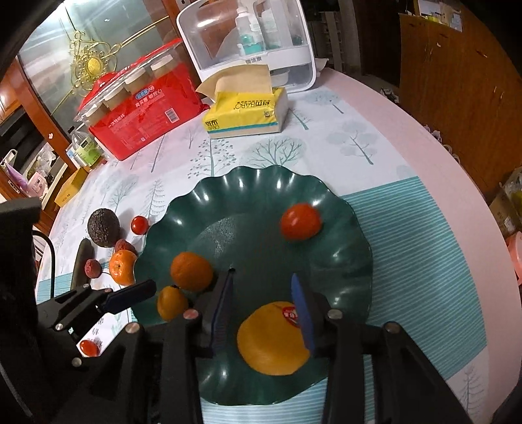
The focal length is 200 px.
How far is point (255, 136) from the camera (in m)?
0.307
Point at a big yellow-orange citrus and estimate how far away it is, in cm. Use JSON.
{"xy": [271, 342], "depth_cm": 10.7}
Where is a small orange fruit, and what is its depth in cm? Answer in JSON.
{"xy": [171, 302], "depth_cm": 15.8}
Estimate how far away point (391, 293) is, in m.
0.142
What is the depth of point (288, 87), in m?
0.370
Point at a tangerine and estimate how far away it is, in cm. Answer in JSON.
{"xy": [191, 271], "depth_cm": 16.6}
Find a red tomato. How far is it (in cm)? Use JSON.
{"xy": [300, 222], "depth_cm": 16.7}
